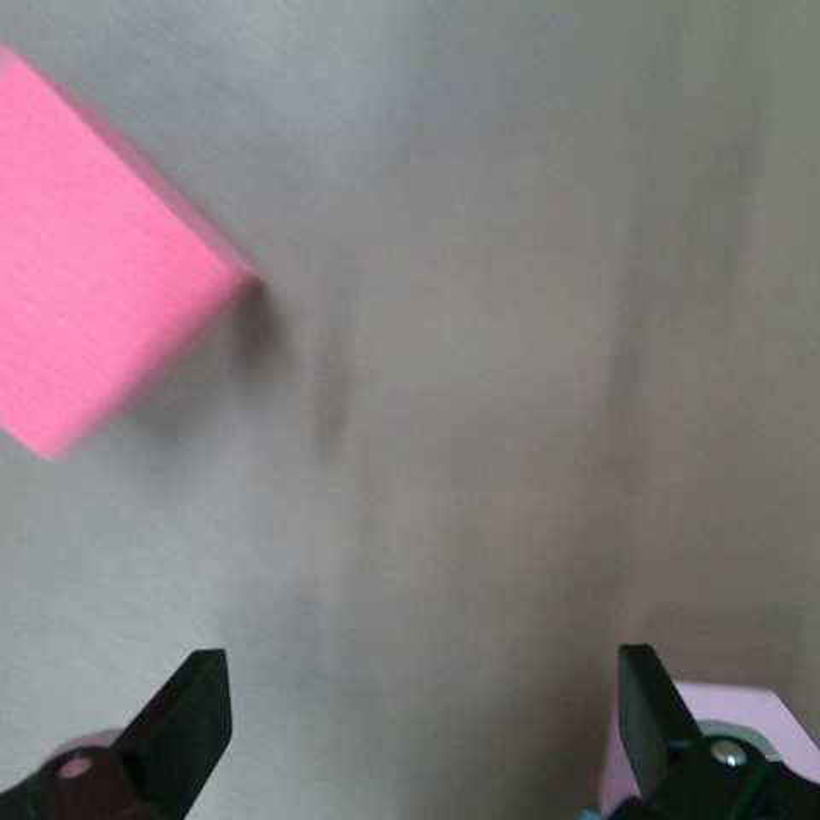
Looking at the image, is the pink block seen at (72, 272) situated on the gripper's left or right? It's left for the pink block seen at (72, 272).
